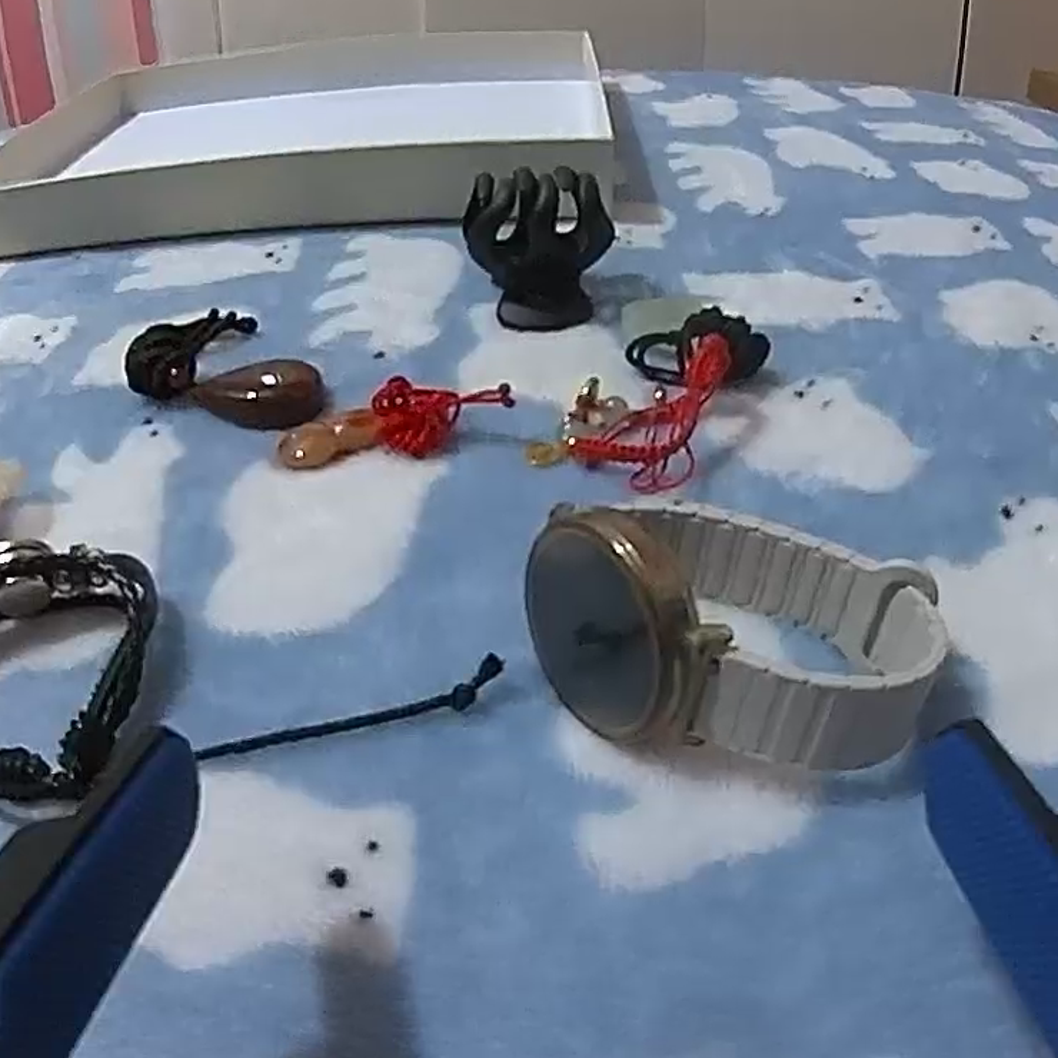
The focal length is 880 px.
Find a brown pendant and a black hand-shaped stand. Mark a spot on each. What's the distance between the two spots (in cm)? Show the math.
Brown pendant: at (265, 398), depth ≈ 23.8 cm
Black hand-shaped stand: at (511, 223), depth ≈ 28.1 cm
Gap in the image plane ≈ 9.0 cm
Depth gap = 28.1 - 23.8 = 4.3 cm
Total distance = √(gap in the image plane² + depth gap²) = √(9.0² + 4.3²) = 10.0 cm
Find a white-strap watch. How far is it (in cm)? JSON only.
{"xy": [614, 578], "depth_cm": 14.7}
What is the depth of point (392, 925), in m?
0.13
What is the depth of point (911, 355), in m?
0.27
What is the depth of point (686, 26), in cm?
115.5
